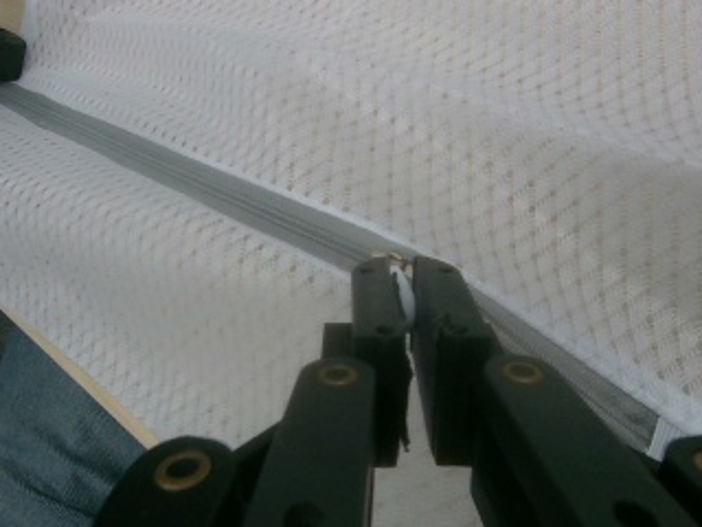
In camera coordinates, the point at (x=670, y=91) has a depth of 6.0 inches.
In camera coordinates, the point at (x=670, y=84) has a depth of 6.0 inches.
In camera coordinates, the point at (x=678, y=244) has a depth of 5.6 inches.
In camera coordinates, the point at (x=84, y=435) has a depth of 10.2 inches.
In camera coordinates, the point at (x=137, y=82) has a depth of 9.4 inches.
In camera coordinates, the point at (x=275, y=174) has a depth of 7.8 inches.
